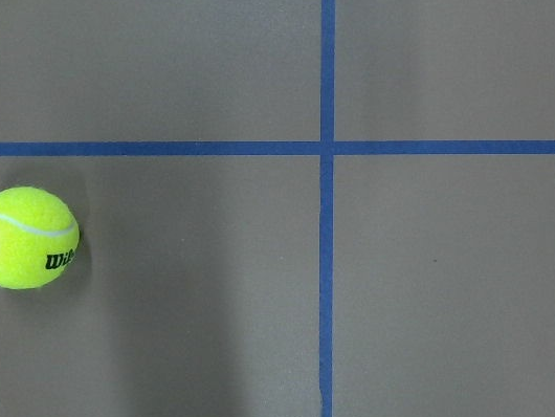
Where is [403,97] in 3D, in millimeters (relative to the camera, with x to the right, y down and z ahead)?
(93, -81, 355)

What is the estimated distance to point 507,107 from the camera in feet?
1.161

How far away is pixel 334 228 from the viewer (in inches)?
14.13

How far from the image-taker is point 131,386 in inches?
14.37

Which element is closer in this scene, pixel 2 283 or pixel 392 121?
pixel 2 283

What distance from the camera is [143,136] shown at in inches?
14.17

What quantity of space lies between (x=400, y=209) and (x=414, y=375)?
0.415ft

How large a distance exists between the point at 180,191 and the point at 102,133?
7.1 cm

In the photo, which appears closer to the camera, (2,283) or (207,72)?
(2,283)

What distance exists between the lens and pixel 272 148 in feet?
1.174

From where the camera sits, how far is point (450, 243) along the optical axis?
0.357 m

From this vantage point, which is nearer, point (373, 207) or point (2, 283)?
point (2, 283)

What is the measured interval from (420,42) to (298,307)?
0.704 ft

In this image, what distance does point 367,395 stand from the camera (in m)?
0.362

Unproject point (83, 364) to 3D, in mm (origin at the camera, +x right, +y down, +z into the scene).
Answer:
(-147, 118, 365)

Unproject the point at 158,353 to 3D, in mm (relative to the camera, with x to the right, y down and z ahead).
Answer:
(-90, 110, 364)

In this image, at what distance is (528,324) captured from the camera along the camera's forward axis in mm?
358

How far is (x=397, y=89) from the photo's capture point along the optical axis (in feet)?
1.165

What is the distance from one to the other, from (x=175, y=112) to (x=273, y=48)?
0.282ft

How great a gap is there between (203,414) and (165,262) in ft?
0.391

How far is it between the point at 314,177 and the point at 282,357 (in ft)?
0.452
